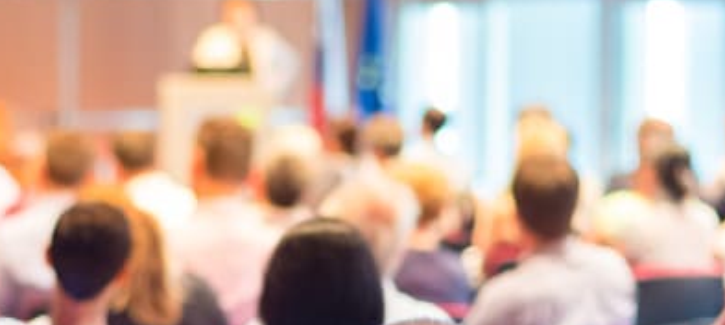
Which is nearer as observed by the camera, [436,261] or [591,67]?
[436,261]

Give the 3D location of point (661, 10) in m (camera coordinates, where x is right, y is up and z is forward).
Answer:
(1.95, 0.99, 12.79)

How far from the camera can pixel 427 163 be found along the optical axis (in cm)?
813

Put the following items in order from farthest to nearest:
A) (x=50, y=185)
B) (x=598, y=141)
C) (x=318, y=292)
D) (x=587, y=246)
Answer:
(x=598, y=141) → (x=50, y=185) → (x=587, y=246) → (x=318, y=292)

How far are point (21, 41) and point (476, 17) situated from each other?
3.38 metres

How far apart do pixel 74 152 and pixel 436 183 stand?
152 cm

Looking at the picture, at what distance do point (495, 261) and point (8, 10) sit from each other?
6909 millimetres

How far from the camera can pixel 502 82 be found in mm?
14307

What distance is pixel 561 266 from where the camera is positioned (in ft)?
19.3

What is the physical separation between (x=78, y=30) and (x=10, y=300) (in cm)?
707

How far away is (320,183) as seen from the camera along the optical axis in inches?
340

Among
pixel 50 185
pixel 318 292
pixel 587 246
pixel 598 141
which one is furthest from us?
pixel 598 141

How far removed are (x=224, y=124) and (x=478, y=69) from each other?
755cm

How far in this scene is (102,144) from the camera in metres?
14.1

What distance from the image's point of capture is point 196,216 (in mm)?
7045

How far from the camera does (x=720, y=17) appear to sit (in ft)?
40.3

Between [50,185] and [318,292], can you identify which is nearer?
[318,292]

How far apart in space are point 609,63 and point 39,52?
4067 mm

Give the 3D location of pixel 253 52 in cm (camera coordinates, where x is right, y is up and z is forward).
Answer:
(-77, 78, 1371)

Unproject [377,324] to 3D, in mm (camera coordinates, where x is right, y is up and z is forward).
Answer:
(29, -313, 3745)

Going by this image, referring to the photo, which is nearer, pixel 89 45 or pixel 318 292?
pixel 318 292

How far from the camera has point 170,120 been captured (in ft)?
42.6

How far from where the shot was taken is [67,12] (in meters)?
14.0
